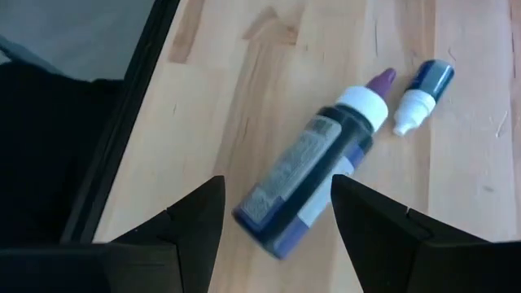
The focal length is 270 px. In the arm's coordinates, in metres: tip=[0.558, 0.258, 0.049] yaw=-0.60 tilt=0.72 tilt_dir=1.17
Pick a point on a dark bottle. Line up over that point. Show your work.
Dark bottle: pixel (313, 176)
Where the gripper would land: (286, 194)
Error right in the image ≈ 0.013 m
Error up in the image ≈ 0.008 m
Image right, in the arm's axes = (cos(yaw), sin(yaw)) = (cos(-0.60), sin(-0.60)) = (0.825, -0.565)
Image up, in the arm's axes = (-sin(yaw), cos(yaw)) = (0.565, 0.825)
Move = error right × image right + error up × image up = 0.013 × (0.825, -0.565) + 0.008 × (0.565, 0.825) = (0.015, -0.001) m
New position = tip + move = (0.558, 0.258) + (0.015, -0.001) = (0.573, 0.257) m
Distance to move = √(0.015² + (-0.001)²) = 0.015 m
Lined up before moving (within 0.02 m)? 0.015 < 0.02, so yes
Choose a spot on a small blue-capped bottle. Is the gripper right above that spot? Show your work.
Small blue-capped bottle: pixel (423, 93)
Where the gripper would land: (286, 194)
Error right in the image ≈ 0.076 m
Error up in the image ≈ 0.057 m
Image right, in the arm's axes = (cos(yaw), sin(yaw)) = (cos(-0.60), sin(-0.60)) = (0.825, -0.565)
Image up, in the arm's axes = (-sin(yaw), cos(yaw)) = (0.565, 0.825)
Move = error right × image right + error up × image up = 0.076 × (0.825, -0.565) + 0.057 × (0.565, 0.825) = (0.095, 0.004) m
New position = tip + move = (0.558, 0.258) + (0.095, 0.004) = (0.653, 0.262) m
Distance to move = √(0.095² + 0.004²) = 0.095 m
Lined up (within 0.02 m)? 0.095 ≥ 0.02, so no
